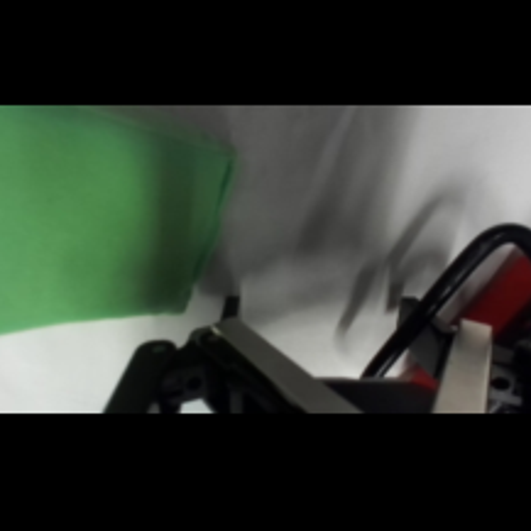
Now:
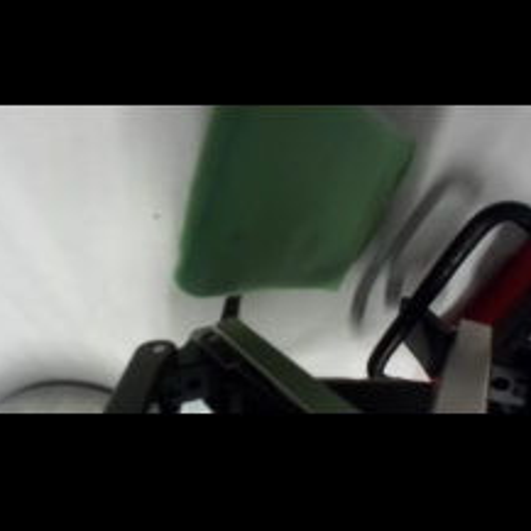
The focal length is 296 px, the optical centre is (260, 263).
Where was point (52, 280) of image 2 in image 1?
out of view
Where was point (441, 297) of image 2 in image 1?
[314, 309]
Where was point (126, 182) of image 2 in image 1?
out of view
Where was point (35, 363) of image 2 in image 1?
out of view
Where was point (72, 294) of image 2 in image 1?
out of view
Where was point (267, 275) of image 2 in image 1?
[37, 311]
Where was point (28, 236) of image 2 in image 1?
out of view
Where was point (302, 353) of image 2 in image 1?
hidden
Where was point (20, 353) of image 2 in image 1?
out of view
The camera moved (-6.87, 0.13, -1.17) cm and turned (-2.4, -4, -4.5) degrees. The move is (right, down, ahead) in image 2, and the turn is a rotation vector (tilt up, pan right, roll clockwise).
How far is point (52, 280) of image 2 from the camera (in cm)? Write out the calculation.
Same point in image 1: out of view, so can't triangulate
Depth ≈ 16.2 cm
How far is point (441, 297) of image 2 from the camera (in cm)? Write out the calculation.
Same point in image 1: (314, 309)
Lens distortion: small
Corrected for the turn = (314, 309) rotated by (2.4, 4, 4.5) degrees = (332, 302)
Parallax in x = 332 - 441 = -109 px
Pixels from centre = 332 - 260 = 72 px
Depth = (focal length · move right - pixels from centre · move ahead) / parallax = (296 · (-6.87) - 72 · (-1.17)) / (-109) = (-2033.52 - (-84.24)) / (-109) = -1949.28 / (-109) = 17.9 cm
